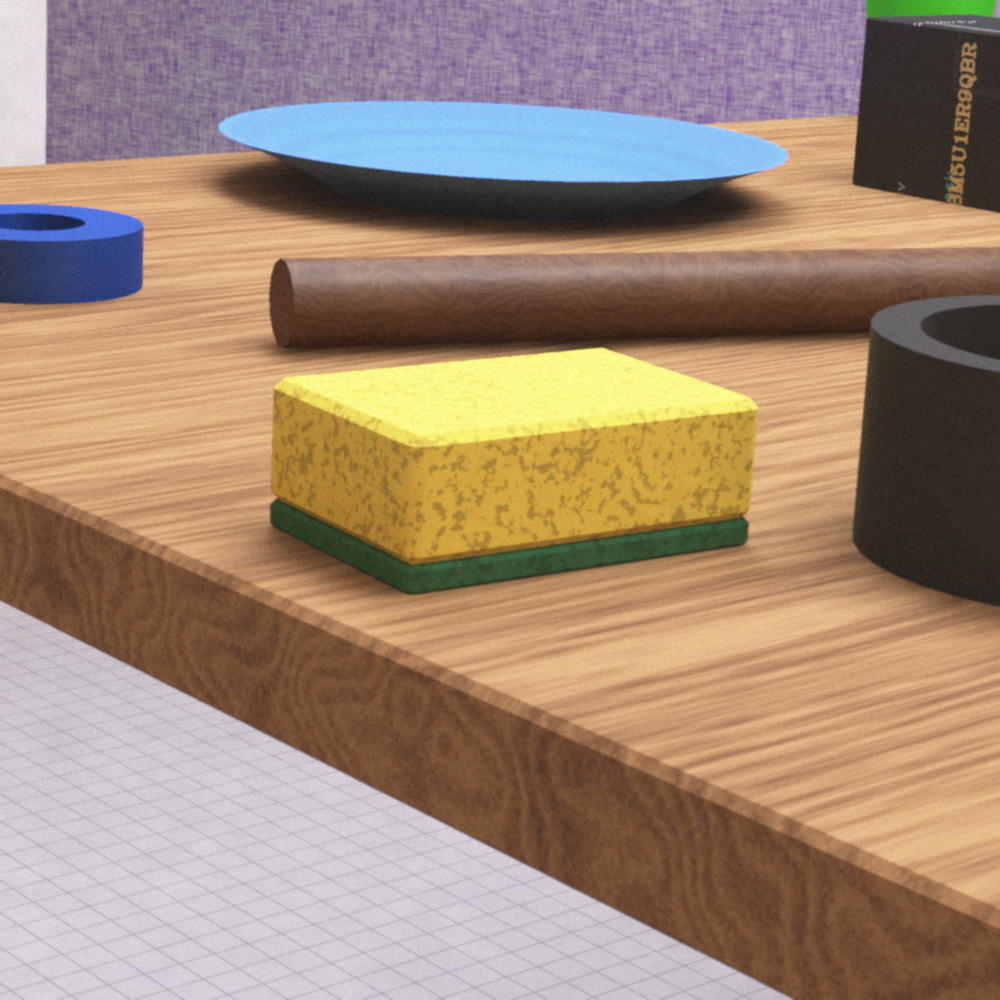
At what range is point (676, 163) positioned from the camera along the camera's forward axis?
107.9cm

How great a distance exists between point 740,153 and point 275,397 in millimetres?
537

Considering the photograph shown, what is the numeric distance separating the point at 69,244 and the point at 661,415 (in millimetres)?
289

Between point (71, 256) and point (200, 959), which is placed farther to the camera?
point (200, 959)

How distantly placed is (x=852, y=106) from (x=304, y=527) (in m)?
3.243

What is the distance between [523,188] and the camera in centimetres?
94.5

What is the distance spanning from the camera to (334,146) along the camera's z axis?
1.079m

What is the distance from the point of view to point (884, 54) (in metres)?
1.091

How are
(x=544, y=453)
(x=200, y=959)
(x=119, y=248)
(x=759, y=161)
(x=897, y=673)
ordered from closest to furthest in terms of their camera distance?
(x=897, y=673), (x=544, y=453), (x=119, y=248), (x=759, y=161), (x=200, y=959)

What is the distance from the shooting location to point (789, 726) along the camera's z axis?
1.519ft

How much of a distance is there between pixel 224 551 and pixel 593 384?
8.7 centimetres

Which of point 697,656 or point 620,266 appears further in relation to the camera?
point 620,266

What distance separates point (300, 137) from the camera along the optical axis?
42.19 inches

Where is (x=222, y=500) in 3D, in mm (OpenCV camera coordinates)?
(-61, 0, 586)

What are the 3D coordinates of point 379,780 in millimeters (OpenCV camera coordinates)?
(-23, 53, 501)

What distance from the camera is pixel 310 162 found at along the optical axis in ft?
3.161

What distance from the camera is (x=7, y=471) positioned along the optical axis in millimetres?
601
